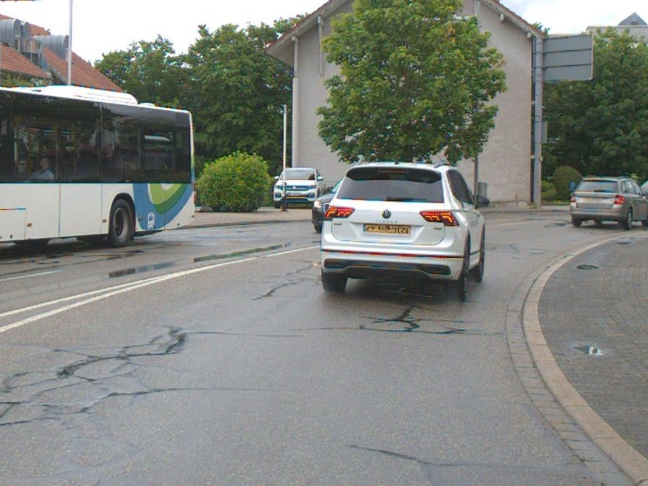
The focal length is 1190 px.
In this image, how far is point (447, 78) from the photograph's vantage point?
47.4 meters

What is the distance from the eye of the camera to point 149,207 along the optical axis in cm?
2414

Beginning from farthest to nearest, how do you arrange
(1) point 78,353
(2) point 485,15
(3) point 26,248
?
(2) point 485,15, (3) point 26,248, (1) point 78,353

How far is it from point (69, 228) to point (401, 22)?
28.4 m

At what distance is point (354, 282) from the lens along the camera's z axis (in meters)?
14.4

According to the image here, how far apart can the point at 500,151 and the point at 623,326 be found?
49.1 meters

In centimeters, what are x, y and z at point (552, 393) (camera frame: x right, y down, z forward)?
(164, 103, 899)

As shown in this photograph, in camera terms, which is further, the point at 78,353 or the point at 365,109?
the point at 365,109

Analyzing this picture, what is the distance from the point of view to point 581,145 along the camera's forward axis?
65.9 meters

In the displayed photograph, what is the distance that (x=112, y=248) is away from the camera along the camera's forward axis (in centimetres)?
2297

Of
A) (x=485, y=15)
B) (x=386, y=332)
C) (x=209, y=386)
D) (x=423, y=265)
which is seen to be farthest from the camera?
(x=485, y=15)

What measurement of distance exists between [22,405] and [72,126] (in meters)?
15.8

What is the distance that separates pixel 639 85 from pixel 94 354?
5815 centimetres

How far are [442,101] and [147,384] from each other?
39697mm

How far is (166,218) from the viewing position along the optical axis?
24852mm

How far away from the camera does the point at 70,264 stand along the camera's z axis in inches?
748

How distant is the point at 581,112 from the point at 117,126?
1729 inches

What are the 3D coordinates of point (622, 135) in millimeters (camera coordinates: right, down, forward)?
(15406, -5394, 63983)

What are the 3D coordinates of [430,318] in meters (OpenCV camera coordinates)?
(1.17, 0.80, 13.63)

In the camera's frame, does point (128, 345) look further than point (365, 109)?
No

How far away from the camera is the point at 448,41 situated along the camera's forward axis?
49172mm

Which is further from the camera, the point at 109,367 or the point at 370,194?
the point at 370,194

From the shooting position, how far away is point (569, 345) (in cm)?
1143
